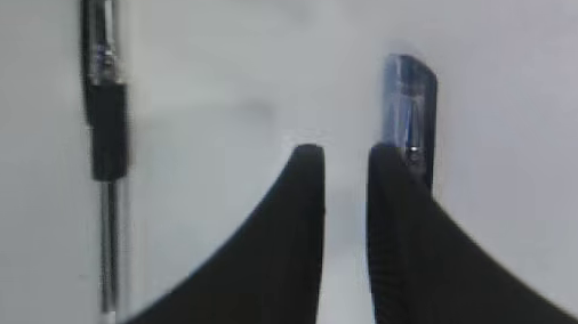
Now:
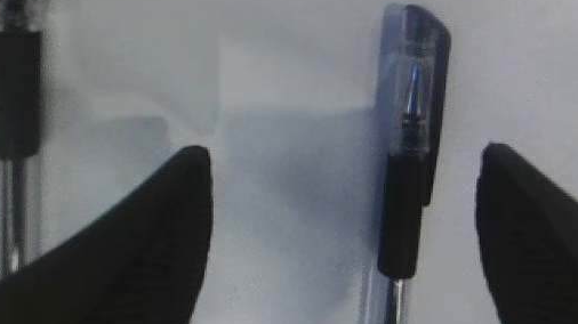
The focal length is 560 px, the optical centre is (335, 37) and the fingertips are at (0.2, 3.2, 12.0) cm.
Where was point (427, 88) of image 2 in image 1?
[420, 121]
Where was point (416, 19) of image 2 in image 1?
[407, 66]
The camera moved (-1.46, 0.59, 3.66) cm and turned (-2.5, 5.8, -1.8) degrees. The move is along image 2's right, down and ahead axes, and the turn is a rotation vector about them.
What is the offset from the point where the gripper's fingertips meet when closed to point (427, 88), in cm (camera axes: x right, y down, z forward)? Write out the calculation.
Match in image 1: (420, 121)
Lens distortion: small
Corrected for the turn = (420, 121) rotated by (2.5, -5.8, 1.8) degrees = (360, 97)
Shift in x = 360 - 427 = -67 px
Pixels from centre = 360 - 335 = 25 px
Depth = (focal length × move right - pixels from centre × move ahead) / shift = (560 × (-1.46) - 25 × 3.66) / (-67) = (-817.6 - 91.5) / (-67) = -909.1 / (-67) = 13.6 cm
Right of the camera = (x - centre x) × depth / focal length = (427 - 335) × 13.6 / 560 = 2.2 cm
Down from the camera = (y - centre y) × depth / focal length = (88 - 37) × 13.6 / 560 = 1.2 cm
From the fingertips = (right, down, depth) - fingertips = (2.2, 1.2, 13.6) - (0.2, 3.2, 12.0) = (2.0, -2.0, 1.6) cm
Would the fingertips close on that exact spot? no
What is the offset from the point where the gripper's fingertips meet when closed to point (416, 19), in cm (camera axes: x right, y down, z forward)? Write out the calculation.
Match in image 1: (407, 66)
Lens distortion: small
Corrected for the turn = (407, 66) rotated by (2.5, -5.8, 1.8) degrees = (349, 43)
Shift in x = 349 - 416 = -67 px
Pixels from centre = 349 - 335 = 14 px
Depth = (focal length × move right - pixels from centre × move ahead) / shift = (560 × (-1.46) - 14 × 3.66) / (-67) = (-817.6 - 51.24) / (-67) = -868.84 / (-67) = 13.0 cm
Right of the camera = (x - centre x) × depth / focal length = (416 - 335) × 13.0 / 560 = 1.9 cm
Down from the camera = (y - centre y) × depth / focal length = (19 - 37) × 13.0 / 560 = -0.4 cm
From the fingertips = (right, down, depth) - fingertips = (1.9, -0.4, 13.0) - (0.2, 3.2, 12.0) = (1.7, -3.6, 1.0) cm
Would the fingertips close on that exact spot? no
